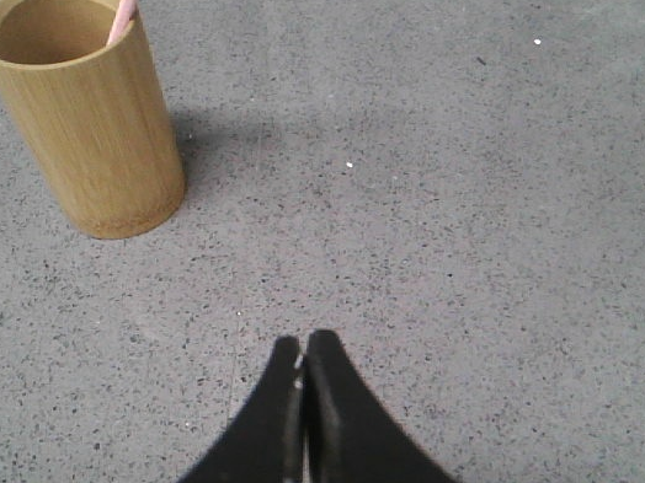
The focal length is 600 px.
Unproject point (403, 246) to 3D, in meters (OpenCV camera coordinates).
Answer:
(0.048, 0.003, 0.366)

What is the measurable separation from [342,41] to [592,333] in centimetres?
29.6

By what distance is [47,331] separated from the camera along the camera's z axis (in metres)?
0.331

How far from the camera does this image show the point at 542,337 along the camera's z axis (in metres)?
0.330

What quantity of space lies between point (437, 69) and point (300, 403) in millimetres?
420

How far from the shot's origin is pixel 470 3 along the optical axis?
0.523m

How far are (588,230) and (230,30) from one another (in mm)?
320

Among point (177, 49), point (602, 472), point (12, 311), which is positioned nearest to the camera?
point (602, 472)

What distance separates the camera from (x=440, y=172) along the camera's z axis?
0.402 meters

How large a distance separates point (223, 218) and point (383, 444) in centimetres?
31.2

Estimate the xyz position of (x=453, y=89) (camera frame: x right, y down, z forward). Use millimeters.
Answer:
(98, -114, 454)

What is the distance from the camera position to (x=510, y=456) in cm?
29.3

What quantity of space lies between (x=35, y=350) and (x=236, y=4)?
1.127 feet

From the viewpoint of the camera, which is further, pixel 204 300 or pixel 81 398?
pixel 204 300

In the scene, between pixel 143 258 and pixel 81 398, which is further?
pixel 143 258

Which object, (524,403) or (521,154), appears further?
(521,154)

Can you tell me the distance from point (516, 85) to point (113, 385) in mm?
347

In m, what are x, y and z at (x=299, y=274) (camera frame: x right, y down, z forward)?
(-0.013, 0.019, 0.353)

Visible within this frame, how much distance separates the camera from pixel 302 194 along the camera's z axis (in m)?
0.390

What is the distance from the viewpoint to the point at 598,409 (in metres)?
0.306

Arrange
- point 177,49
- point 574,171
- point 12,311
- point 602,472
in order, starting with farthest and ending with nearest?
point 177,49, point 574,171, point 12,311, point 602,472

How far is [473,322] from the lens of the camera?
0.335 metres

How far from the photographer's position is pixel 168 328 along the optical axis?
13.06 inches
